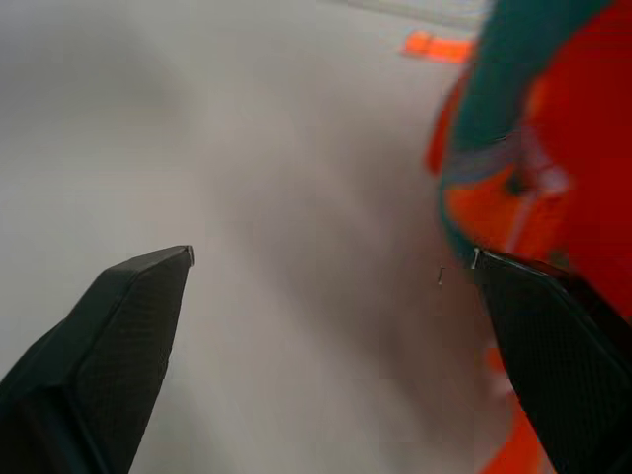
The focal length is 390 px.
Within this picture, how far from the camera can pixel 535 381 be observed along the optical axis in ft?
0.245

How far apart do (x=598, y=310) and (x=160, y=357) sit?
83mm

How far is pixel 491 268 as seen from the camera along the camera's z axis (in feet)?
0.305

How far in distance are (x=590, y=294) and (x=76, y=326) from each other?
8.7 centimetres

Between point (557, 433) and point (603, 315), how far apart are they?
23mm

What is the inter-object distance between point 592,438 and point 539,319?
0.020 metres

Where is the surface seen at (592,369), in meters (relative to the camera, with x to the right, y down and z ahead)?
(0.044, 0.021, 0.061)

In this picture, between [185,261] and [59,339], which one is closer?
[59,339]

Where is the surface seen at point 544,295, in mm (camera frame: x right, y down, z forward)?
(43, 11, 71)

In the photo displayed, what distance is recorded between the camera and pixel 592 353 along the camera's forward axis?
6.1cm

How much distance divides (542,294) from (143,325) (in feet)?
0.245

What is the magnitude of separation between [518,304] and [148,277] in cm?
7.5

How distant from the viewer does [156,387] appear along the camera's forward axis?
0.079 m

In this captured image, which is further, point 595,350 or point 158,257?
point 158,257

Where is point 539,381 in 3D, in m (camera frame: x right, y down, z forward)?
(0.044, 0.028, 0.073)

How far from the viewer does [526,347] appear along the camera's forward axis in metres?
0.078

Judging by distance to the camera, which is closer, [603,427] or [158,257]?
[603,427]

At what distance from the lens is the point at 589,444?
6.1 centimetres

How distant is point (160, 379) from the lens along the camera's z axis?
8.2 cm

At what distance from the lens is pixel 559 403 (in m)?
0.068

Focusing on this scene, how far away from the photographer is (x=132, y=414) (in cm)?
6.8
